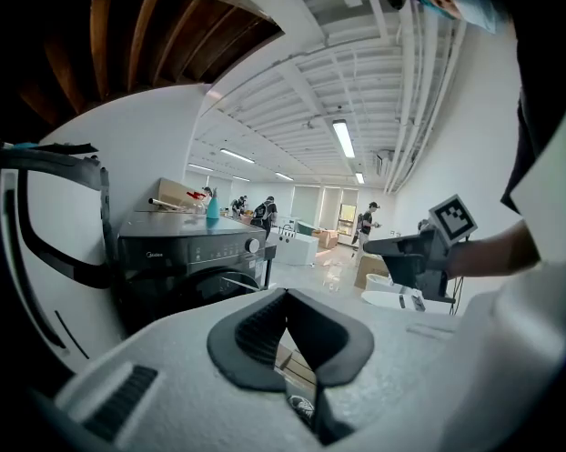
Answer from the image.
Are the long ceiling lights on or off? The ceiling lights are on.
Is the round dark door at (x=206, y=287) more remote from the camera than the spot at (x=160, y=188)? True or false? false
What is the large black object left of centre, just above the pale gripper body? A front-loading laundry machine
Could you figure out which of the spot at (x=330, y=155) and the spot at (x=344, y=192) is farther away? the spot at (x=344, y=192)
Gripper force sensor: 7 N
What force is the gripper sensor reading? The gripper force sensor reads 7 N.
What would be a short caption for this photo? Gripper view of a busy white workroom
